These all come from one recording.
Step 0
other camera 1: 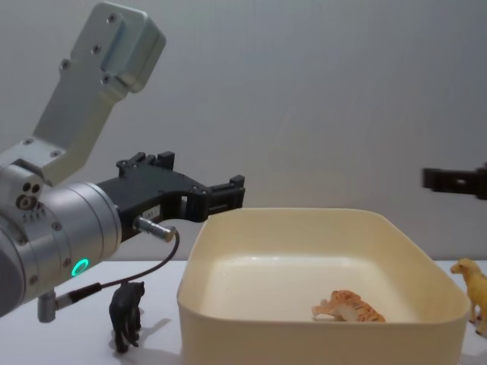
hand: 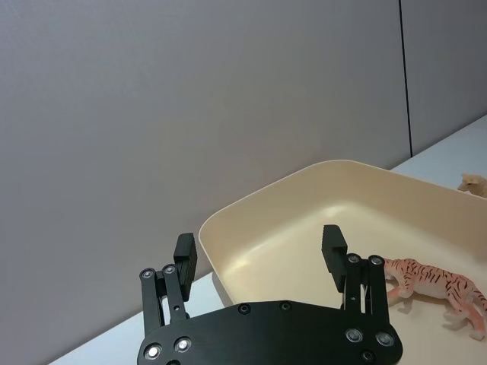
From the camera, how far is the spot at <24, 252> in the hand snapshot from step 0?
12.2 inches
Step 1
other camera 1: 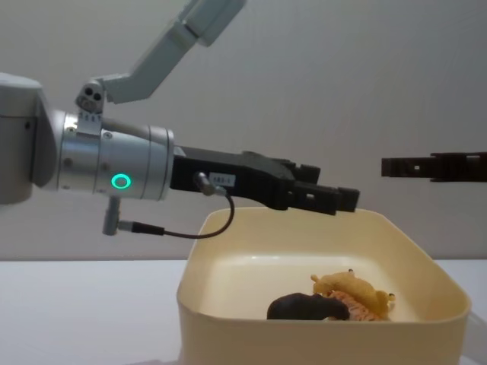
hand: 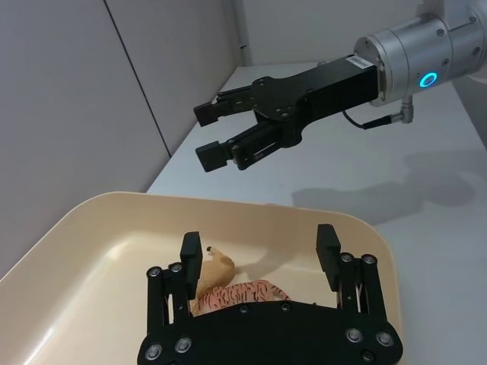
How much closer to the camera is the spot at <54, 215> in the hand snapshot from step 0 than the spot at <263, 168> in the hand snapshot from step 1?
7.2 inches
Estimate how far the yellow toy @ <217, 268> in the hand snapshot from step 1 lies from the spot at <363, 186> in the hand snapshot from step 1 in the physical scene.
9.6 inches
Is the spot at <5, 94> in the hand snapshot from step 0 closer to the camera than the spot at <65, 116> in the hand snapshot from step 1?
Yep
